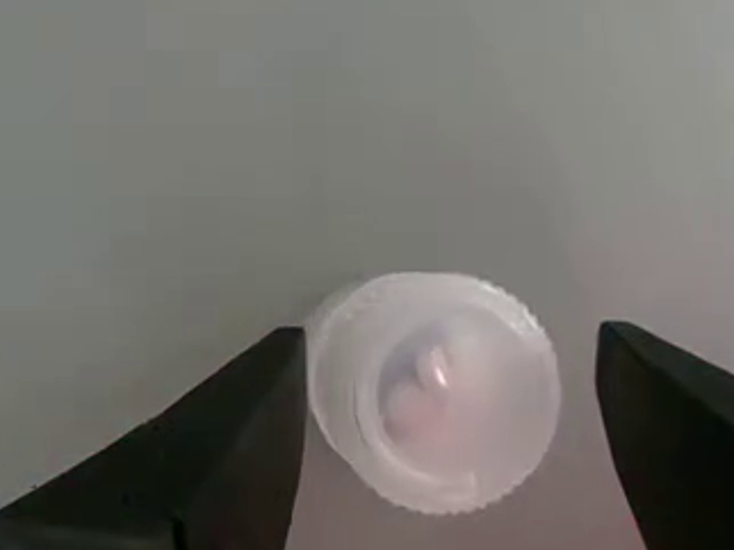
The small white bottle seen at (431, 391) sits 1.8 cm from the gripper's fingertips.
